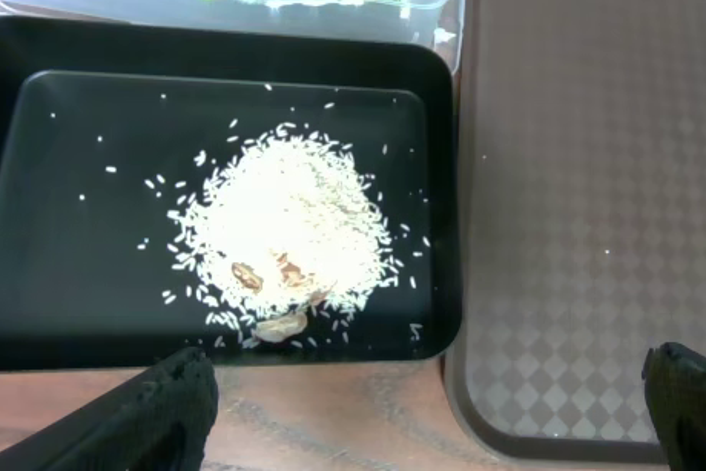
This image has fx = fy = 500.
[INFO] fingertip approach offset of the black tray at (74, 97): 22.5 centimetres
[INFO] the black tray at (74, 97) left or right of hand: Left
